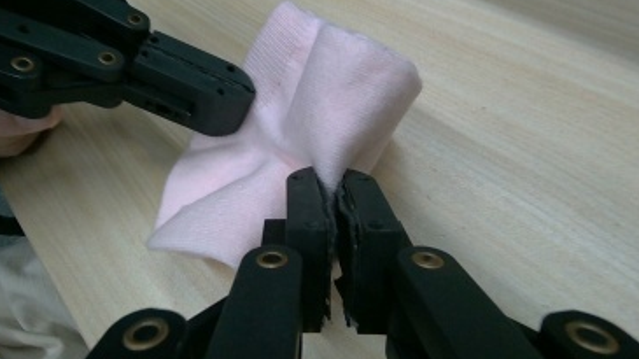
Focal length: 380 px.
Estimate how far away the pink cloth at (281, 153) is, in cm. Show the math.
Actual size ≈ 6.5 cm
Edges: (214, 259), (358, 35)
Apparent size = sqrt((358 - 214)^2 + (259 - 35)^2) = 266 px
Distance from the camera = focal length * actual size / apparent size = 380 * 6.5 / 266 = 9.3 cm
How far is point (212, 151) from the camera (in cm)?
12.7
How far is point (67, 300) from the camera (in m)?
0.151
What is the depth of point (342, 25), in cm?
17.6
